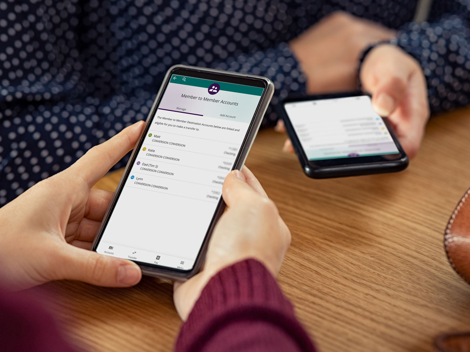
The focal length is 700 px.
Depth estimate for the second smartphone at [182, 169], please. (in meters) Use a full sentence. The camera sees the second smartphone at [182, 169] at a depth of 0.472 m.
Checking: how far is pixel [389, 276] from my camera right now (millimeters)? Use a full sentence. The estimated depth of pixel [389, 276] from the camera is 456 mm.
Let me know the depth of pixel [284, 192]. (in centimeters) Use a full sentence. Seen from the camera, pixel [284, 192] lies at a depth of 54.5 cm.
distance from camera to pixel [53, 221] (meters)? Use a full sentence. Pixel [53, 221] is at a depth of 0.434 m.
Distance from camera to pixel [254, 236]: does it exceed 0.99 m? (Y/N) N
